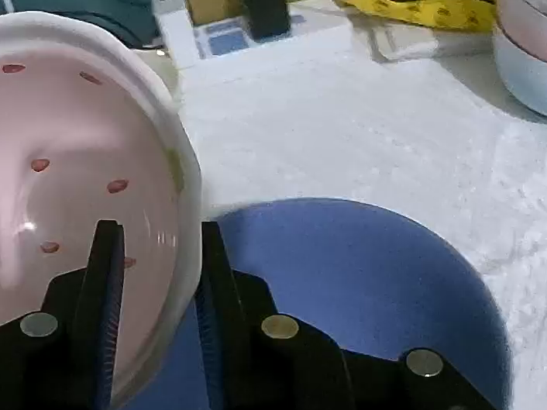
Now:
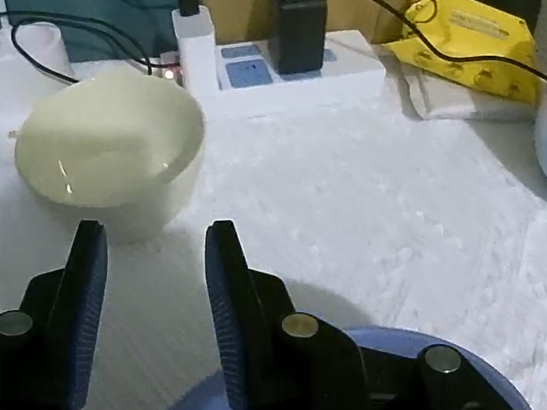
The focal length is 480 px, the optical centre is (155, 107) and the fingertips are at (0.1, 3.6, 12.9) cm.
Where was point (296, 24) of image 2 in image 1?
out of view
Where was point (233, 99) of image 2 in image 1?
[214, 66]
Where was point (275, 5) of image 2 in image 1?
out of view
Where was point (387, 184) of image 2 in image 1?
[357, 119]
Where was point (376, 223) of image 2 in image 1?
[348, 151]
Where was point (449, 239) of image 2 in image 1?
[418, 157]
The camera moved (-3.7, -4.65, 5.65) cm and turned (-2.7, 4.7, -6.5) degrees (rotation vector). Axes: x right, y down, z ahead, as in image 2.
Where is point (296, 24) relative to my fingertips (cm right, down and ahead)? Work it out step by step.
Same point in image 1: out of view, so can't triangulate
Depth ≈ 34.8 cm
Right of the camera ≈ 10.7 cm
Down from the camera ≈ -6.3 cm
From the fingertips = (right, down, depth) - fingertips = (10.7, -6.3, 34.8) - (0.1, 3.6, 12.9) = (10.6, -9.9, 21.9) cm
Between the fingers? no
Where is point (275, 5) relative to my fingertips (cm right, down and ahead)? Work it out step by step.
Same point in image 1: out of view, so can't triangulate
Depth ≈ 34.8 cm
Right of the camera ≈ 9.1 cm
Down from the camera ≈ -7.7 cm
From the fingertips = (right, down, depth) - fingertips = (9.1, -7.7, 34.8) - (0.1, 3.6, 12.9) = (9.0, -11.3, 21.9) cm
Between the fingers? no
